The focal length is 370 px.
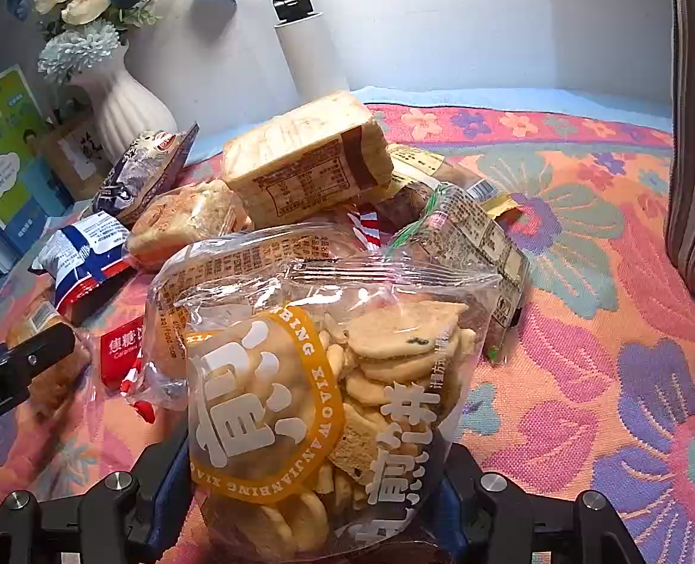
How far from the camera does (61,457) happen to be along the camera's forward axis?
0.135 meters

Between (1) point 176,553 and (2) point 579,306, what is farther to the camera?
(2) point 579,306

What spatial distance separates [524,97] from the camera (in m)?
0.316

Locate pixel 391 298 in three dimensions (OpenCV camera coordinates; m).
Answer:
(0.010, 0.004, 0.083)

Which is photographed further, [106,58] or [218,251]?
[106,58]

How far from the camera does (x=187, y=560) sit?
0.096 meters

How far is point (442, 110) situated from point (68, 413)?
1.051 ft

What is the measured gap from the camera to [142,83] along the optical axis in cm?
36.9

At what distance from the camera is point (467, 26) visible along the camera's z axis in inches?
11.79

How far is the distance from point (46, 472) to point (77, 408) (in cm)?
4.4

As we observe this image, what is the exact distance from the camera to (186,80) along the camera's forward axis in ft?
1.218

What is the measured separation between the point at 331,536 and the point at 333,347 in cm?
4.5

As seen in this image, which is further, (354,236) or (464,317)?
(354,236)

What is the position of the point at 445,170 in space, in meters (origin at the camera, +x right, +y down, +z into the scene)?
(0.050, -0.057, 0.177)

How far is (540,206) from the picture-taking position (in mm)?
182

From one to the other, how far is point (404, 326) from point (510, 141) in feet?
0.681

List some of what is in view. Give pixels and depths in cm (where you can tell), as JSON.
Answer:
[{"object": "bread loaf", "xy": [304, 159], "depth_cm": 15.2}, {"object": "floral cloth", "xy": [633, 393]}, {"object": "clear cracker bag", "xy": [328, 404]}]

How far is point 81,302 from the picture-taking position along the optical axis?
227 mm
